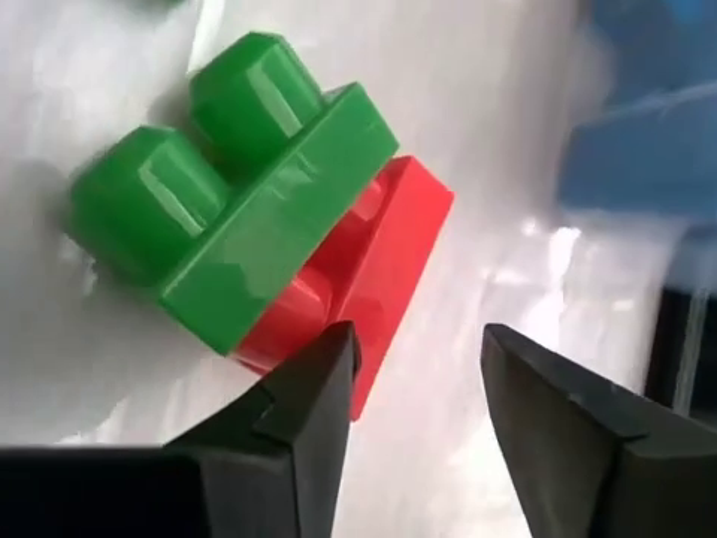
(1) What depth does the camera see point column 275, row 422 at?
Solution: 2.5 in
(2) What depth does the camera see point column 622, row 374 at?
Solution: 9.5 in
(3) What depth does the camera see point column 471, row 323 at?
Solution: 6.6 in
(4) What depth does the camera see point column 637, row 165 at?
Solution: 7.5 in
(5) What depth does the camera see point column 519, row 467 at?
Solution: 3.4 in
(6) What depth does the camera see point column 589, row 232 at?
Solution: 8.3 in
